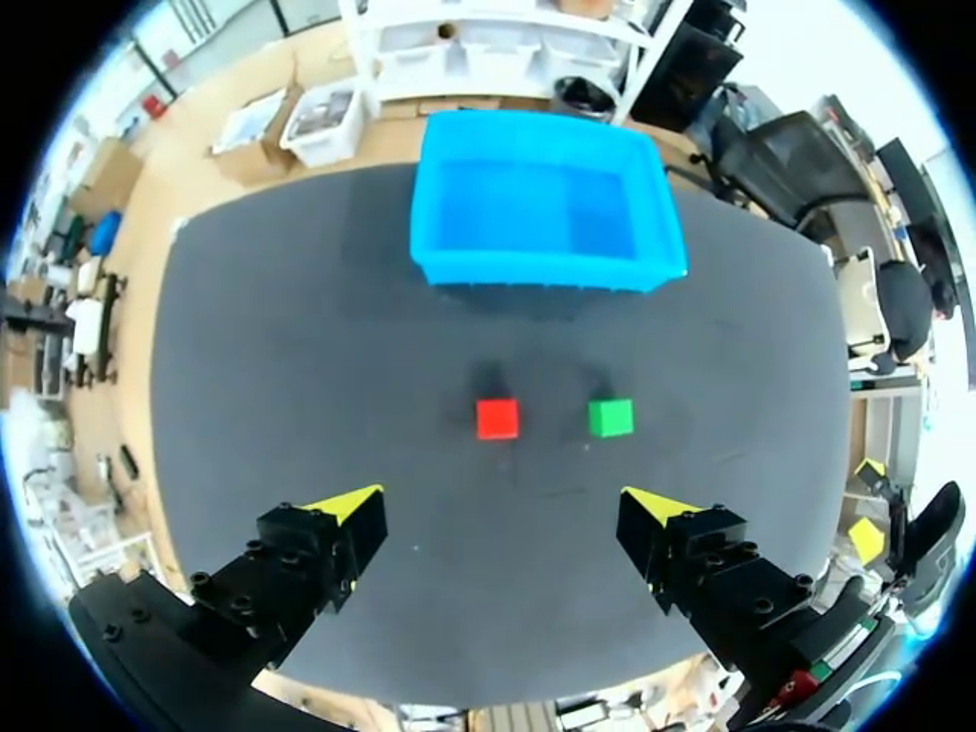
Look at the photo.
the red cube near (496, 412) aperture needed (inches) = 1.3
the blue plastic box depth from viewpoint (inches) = 11.7
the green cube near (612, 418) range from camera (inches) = 10.3
